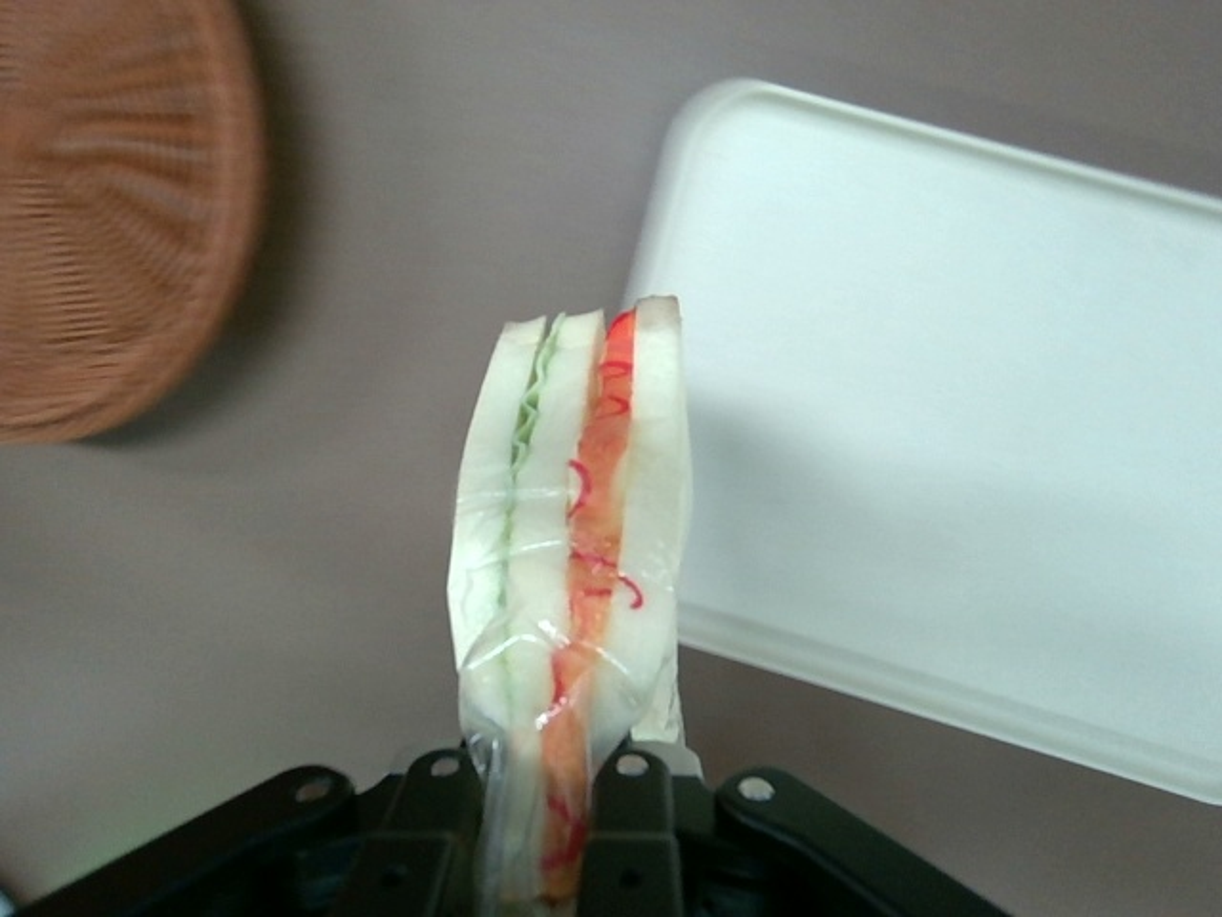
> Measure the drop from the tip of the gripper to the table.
About 0.222 m.
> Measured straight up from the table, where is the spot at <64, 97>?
About 0.019 m.
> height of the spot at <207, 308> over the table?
About 0.058 m.
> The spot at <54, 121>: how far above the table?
About 0.019 m.
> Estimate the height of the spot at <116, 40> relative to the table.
About 0.019 m.
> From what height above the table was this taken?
About 0.365 m.
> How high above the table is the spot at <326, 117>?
About 0.000 m.
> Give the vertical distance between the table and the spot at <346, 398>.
About 0.000 m.
